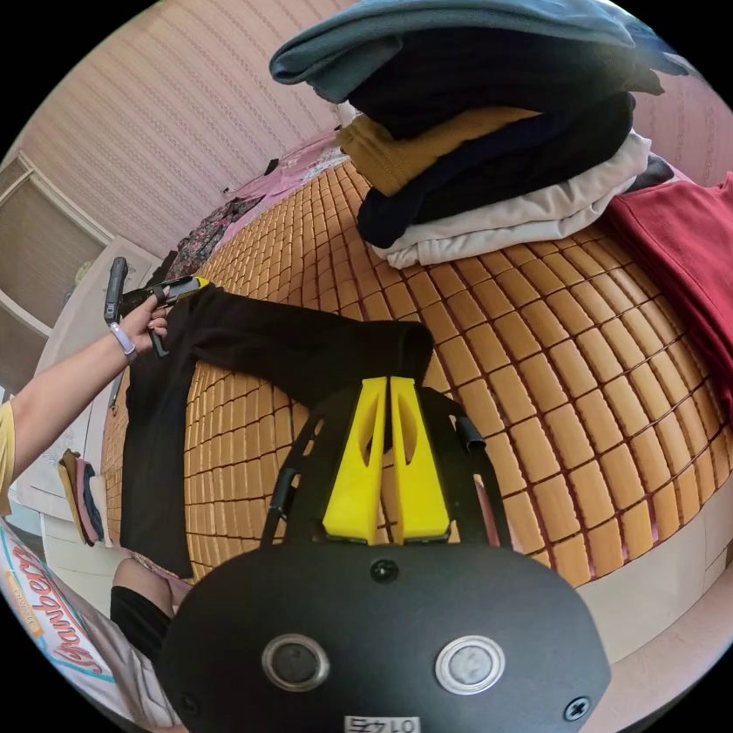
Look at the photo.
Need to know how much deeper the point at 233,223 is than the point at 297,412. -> 47.6 centimetres
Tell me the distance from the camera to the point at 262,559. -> 4.3 centimetres
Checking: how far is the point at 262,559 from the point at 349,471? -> 3.6 centimetres
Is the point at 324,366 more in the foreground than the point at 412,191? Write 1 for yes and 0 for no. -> 0
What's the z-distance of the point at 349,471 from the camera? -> 7.1 centimetres
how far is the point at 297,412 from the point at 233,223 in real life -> 79.8 centimetres
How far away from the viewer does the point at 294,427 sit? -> 19.4 centimetres
